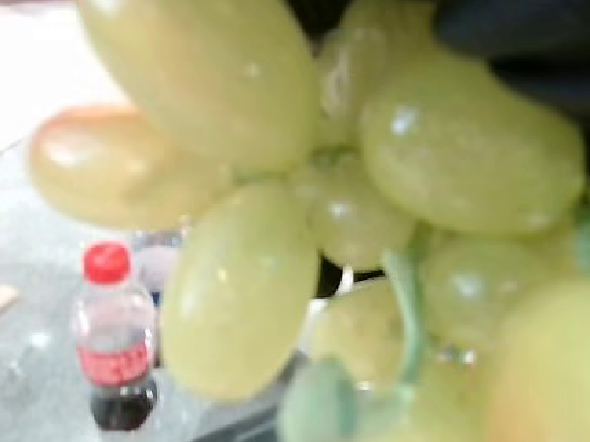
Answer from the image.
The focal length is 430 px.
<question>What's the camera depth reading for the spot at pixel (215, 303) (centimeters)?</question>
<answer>7.5</answer>
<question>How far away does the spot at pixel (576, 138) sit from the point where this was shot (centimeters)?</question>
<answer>5.8</answer>
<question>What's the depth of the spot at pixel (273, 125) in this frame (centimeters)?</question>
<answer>7.2</answer>
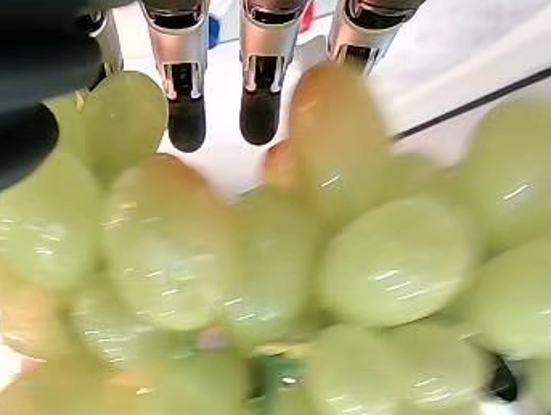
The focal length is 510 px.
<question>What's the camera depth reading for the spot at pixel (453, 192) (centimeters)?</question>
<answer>10.7</answer>
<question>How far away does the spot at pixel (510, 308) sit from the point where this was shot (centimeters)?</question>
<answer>10.1</answer>
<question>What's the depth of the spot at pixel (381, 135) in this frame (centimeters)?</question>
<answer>10.5</answer>
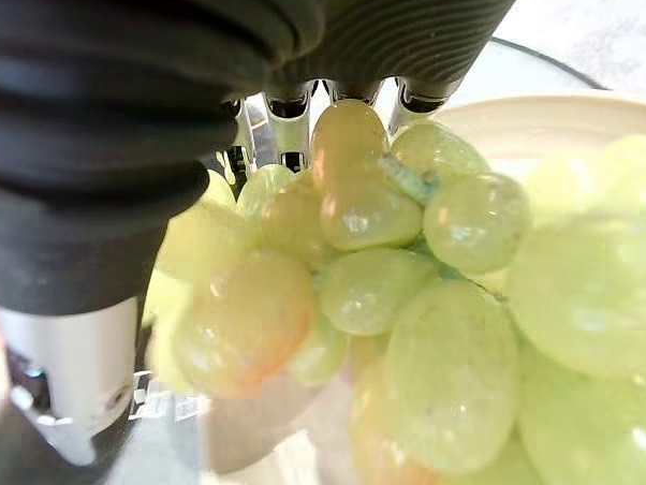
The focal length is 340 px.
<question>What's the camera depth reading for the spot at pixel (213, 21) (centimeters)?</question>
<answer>4.4</answer>
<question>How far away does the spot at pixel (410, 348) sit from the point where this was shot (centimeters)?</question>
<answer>8.0</answer>
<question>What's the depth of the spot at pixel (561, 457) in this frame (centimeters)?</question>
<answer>7.0</answer>
